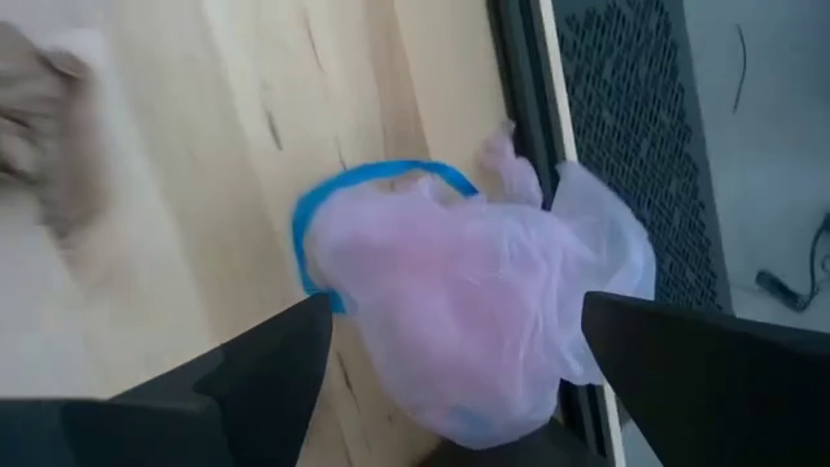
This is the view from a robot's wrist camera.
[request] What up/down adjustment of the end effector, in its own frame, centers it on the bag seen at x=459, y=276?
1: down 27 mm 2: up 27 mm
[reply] 1
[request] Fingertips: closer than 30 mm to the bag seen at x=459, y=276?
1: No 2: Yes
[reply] 1
